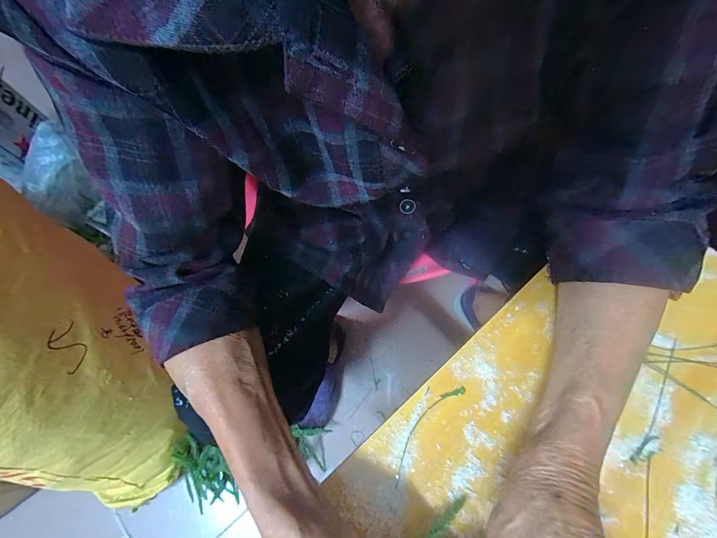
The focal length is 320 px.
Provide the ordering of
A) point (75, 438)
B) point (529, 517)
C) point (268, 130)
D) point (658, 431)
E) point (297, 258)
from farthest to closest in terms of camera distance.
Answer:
1. point (75, 438)
2. point (297, 258)
3. point (658, 431)
4. point (268, 130)
5. point (529, 517)

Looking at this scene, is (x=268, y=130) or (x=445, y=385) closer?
(x=268, y=130)

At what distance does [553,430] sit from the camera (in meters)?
0.19

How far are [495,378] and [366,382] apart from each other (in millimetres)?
512

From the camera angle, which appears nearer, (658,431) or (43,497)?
(658,431)

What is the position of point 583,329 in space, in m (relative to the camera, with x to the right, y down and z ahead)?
(0.155, 0.042, 0.220)

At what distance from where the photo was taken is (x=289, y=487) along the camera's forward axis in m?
0.19

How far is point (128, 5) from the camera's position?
13.0 centimetres

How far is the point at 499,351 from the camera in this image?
26.0cm

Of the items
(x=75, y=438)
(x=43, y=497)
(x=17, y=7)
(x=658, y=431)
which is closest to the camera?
(x=17, y=7)

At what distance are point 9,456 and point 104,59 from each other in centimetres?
53.3

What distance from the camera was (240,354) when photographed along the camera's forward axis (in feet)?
0.81

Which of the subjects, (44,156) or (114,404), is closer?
(114,404)

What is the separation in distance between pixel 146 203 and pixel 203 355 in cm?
11.3

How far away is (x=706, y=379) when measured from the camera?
0.25 metres

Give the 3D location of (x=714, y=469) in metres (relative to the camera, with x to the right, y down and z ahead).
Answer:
(0.255, 0.144, 0.228)

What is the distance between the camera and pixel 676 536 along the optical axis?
8.49 inches

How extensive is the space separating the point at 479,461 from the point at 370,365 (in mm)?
520

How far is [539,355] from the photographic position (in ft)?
0.85

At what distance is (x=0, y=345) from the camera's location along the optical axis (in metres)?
0.35

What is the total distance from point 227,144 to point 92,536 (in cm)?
100.5

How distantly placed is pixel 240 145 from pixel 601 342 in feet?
0.86

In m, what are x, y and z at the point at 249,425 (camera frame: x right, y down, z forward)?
(-0.073, 0.104, 0.212)
